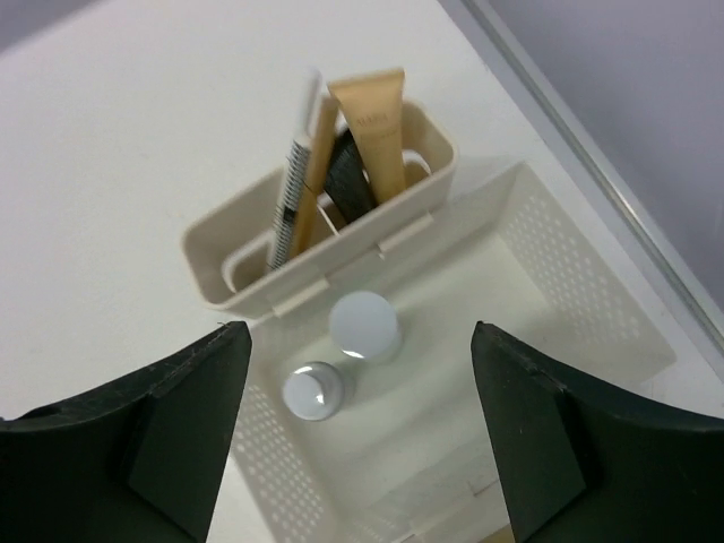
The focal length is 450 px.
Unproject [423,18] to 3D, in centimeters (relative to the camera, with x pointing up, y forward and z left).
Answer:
(20.6, 36.3, -5.4)

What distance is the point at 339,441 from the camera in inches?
11.62

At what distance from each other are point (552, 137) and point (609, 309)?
17.1 centimetres

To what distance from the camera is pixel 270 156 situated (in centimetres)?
34.8

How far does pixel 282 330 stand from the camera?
256mm

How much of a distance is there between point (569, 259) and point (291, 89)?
9.84 inches

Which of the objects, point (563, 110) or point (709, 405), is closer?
point (709, 405)

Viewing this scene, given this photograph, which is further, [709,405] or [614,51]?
[614,51]

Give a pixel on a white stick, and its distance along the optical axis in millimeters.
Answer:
(295,171), 187 millimeters

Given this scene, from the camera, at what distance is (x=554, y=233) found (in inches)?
9.37

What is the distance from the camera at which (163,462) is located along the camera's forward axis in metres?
0.087

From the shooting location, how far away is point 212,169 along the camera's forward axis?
0.351 meters

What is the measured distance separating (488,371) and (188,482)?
0.083 m

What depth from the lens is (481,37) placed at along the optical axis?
1.231 ft

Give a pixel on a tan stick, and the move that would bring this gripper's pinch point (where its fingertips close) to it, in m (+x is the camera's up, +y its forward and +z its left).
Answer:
[317,158], offset (0.065, 0.027, 0.016)

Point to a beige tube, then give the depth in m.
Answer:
(373, 125), 0.185 m

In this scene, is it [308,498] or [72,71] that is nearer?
[308,498]

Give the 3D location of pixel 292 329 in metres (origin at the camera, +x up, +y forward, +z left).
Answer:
(-0.036, 0.266, 0.039)

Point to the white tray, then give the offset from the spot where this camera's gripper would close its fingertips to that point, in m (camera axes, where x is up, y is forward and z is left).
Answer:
[587, 294], offset (0.007, 0.093, -0.126)

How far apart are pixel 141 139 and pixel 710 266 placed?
45.1 cm

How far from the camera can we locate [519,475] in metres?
0.103
